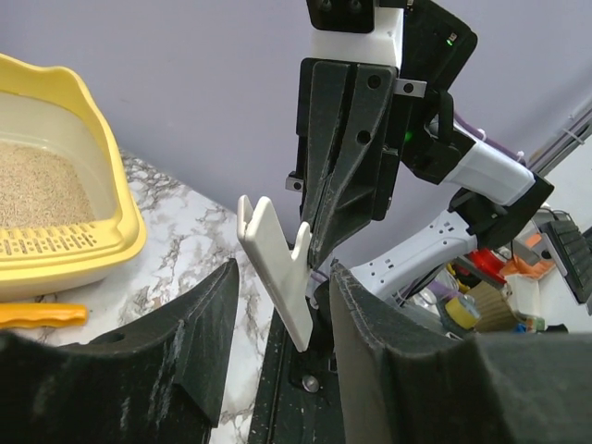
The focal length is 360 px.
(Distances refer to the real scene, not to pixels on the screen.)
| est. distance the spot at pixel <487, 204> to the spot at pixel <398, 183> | 0.288 meters. |
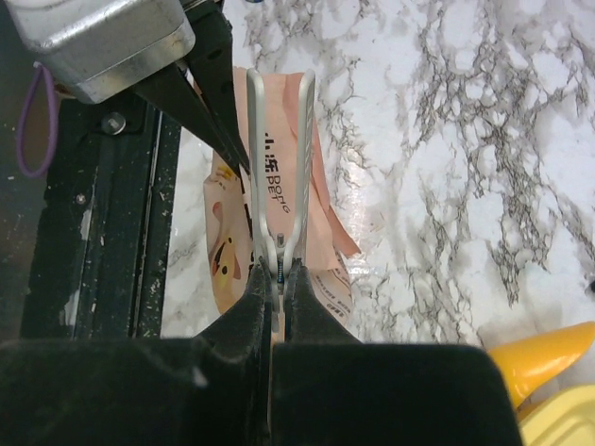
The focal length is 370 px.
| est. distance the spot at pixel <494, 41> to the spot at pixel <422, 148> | 0.176 meters. |
